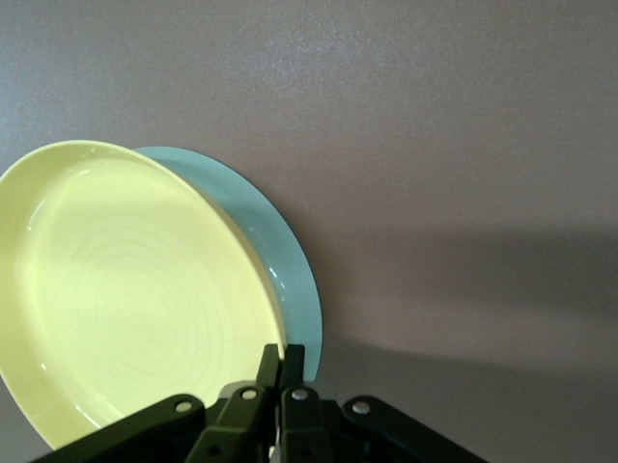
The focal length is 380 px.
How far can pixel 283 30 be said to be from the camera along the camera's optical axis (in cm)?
16.4

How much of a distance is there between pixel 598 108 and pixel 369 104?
8.3 centimetres

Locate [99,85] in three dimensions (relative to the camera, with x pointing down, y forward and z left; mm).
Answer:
(-80, 199, 114)

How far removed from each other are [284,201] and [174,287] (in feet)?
0.227

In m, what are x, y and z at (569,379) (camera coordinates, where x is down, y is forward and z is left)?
(0.061, 0.153, -0.106)

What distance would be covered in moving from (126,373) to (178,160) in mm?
122

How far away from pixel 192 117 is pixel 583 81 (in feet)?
0.543

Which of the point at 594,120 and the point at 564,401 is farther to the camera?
the point at 564,401

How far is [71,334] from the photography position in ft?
0.697

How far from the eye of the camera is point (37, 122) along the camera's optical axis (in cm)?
21.8

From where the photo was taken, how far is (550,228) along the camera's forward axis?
145 mm

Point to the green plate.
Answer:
(280, 252)

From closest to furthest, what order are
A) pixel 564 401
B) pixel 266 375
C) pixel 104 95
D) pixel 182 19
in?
pixel 266 375 → pixel 564 401 → pixel 182 19 → pixel 104 95

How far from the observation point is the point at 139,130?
19.7 cm

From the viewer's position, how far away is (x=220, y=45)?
0.571 feet

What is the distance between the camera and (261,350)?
0.562ft

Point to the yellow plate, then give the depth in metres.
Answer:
(125, 289), 0.194 metres

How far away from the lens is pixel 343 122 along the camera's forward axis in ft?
0.534

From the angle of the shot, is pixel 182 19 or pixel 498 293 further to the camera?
pixel 182 19
